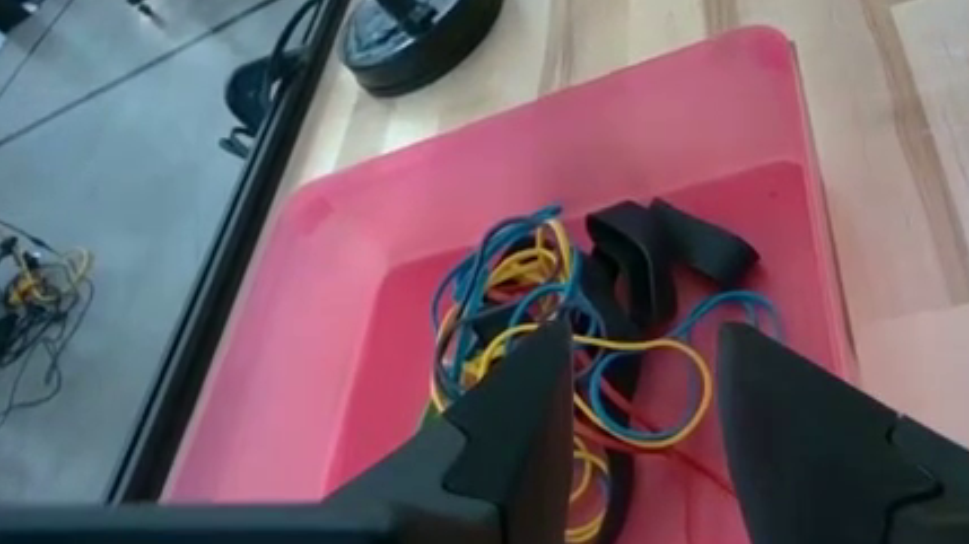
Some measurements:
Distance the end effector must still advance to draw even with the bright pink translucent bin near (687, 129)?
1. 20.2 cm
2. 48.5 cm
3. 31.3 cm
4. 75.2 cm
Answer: 1
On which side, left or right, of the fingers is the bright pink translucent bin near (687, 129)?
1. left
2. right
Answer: 2
